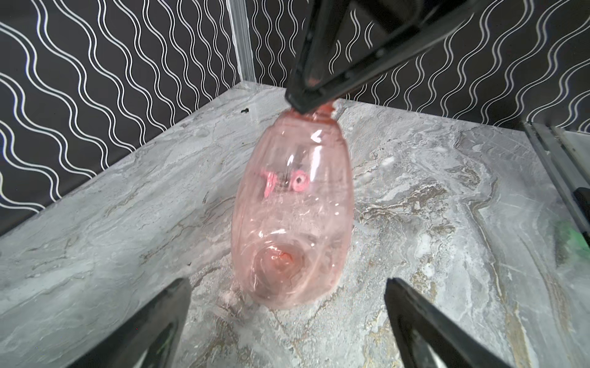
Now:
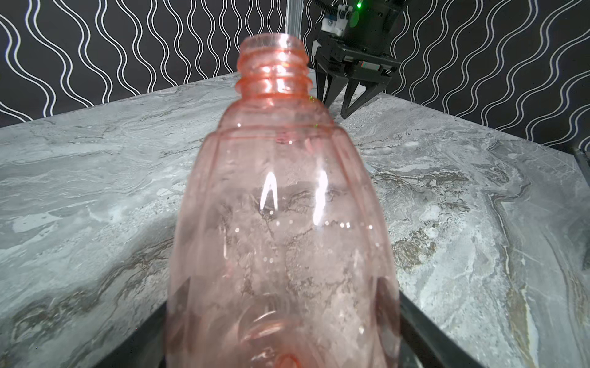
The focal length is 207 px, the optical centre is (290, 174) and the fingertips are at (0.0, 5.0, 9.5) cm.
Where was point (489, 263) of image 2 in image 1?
[483, 289]
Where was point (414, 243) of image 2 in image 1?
[417, 289]
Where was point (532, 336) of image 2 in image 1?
[533, 363]
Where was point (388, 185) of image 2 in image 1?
[378, 222]
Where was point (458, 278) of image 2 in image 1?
[462, 318]
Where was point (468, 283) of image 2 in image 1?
[472, 321]
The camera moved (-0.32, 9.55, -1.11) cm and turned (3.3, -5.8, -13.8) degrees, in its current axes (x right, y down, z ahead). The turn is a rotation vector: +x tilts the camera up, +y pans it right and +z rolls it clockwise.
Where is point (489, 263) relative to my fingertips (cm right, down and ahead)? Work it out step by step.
Match in image 1: (483, 289)
Lens distortion: small
Corrected for the turn = (483, 289) rotated by (-3.3, 5.8, 13.8) degrees = (495, 371)
Disparity in y = 371 - 263 = 108 px
Pixels from centre = 371 - 174 = 197 px
Depth = (focal length * move down - pixels from centre * move ahead) / disparity = (207 * 9.55 - 197 * (-1.11)) / 108 = (1976.85 - (-218.67)) / 108 = 2195.52 / 108 = 20.3 cm
Right of the camera: about 19.5 cm
Down from the camera: about 8.3 cm
From the fingertips = (right, down, depth) - fingertips = (19.5, 8.3, 20.3) - (0.0, 5.0, 9.5) = (19.5, 3.3, 10.8) cm
Between the fingers? no
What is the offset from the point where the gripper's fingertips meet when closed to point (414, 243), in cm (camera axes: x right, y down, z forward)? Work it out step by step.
Match in image 1: (417, 289)
Lens distortion: small
Corrected for the turn = (417, 289) rotated by (-3.3, 5.8, 13.8) degrees = (417, 346)
Disparity in y = 346 - 243 = 103 px
Pixels from centre = 346 - 174 = 172 px
Depth = (focal length * move down - pixels from centre * move ahead) / disparity = (207 * 9.55 - 172 * (-1.11)) / 103 = (1976.85 - (-190.92)) / 103 = 2167.77 / 103 = 21.0 cm
Right of the camera: about 12.6 cm
Down from the camera: about 6.7 cm
From the fingertips = (right, down, depth) - fingertips = (12.6, 6.7, 21.0) - (0.0, 5.0, 9.5) = (12.6, 1.7, 11.5) cm
Between the fingers? no
